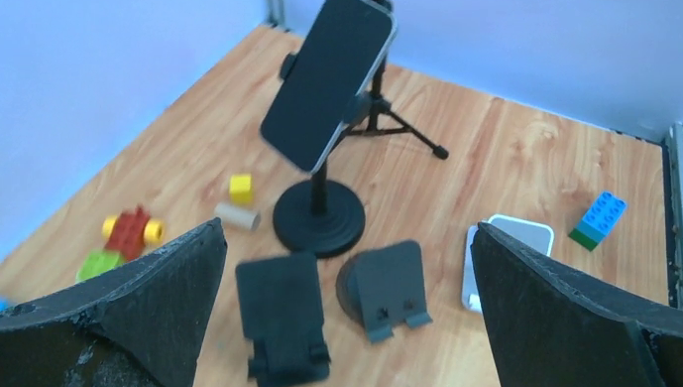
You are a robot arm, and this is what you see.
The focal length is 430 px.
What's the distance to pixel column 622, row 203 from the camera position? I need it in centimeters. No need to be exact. 51
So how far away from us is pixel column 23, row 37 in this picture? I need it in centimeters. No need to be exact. 43
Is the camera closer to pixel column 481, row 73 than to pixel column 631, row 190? No.
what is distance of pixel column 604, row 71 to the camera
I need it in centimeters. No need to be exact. 65
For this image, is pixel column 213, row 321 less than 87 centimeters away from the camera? Yes.
